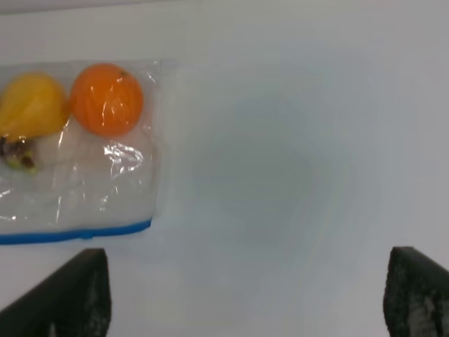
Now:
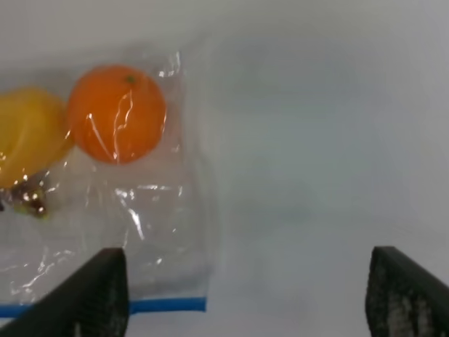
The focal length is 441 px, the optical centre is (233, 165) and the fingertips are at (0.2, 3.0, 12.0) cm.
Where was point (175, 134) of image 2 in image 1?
[148, 121]
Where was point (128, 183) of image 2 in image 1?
[106, 151]
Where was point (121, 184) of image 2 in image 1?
[99, 152]
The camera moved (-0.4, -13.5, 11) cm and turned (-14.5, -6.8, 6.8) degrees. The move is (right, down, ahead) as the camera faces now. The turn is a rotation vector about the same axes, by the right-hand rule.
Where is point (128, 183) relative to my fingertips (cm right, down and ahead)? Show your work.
Same point in image 1: (106, 151)
Lens distortion: small
Without the rotation = (106, 151) rotated by (14.5, 6.8, -6.8) degrees = (150, 51)
Shift in y = 51 - 183 = -132 px
Pixels from centre = 51 - 165 = -114 px
Depth = (focal length * move down - pixels from centre * move ahead) / shift = (441 * (-13.5) - (-114) * 11) / (-132) = (-5953.5 - (-1254)) / (-132) = -4699.5 / (-132) = 35.6 cm
Right of the camera = (x - centre x) * depth / focal length = (128 - 233) * 35.6 / 441 = -8.5 cm
Down from the camera = (y - centre y) * depth / focal length = (183 - 165) * 35.6 / 441 = 1.5 cm
From the fingertips = (right, down, depth) - fingertips = (-8.5, 1.5, 35.6) - (0.2, 3.0, 12.0) = (-8.7, -1.5, 23.6) cm
Would closing now pinch that exact spot? no
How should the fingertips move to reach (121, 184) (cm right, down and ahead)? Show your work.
Same point in image 1: (99, 152)
Lens distortion: small
Without the rotation = (99, 152) rotated by (14.5, 6.8, -6.8) degrees = (144, 53)
Shift in y = 53 - 184 = -131 px
Pixels from centre = 53 - 165 = -112 px
Depth = (focal length * move down - pixels from centre * move ahead) / shift = (441 * (-13.5) - (-112) * 11) / (-131) = (-5953.5 - (-1232)) / (-131) = -4721.5 / (-131) = 36.0 cm
Right of the camera = (x - centre x) * depth / focal length = (121 - 233) * 36.0 / 441 = -9.1 cm
Down from the camera = (y - centre y) * depth / focal length = (184 - 165) * 36.0 / 441 = 1.6 cm
From the fingertips = (right, down, depth) - fingertips = (-9.1, 1.6, 36.0) - (0.2, 3.0, 12.0) = (-9.3, -1.4, 24.0) cm
Would closing now pinch that exact spot? no
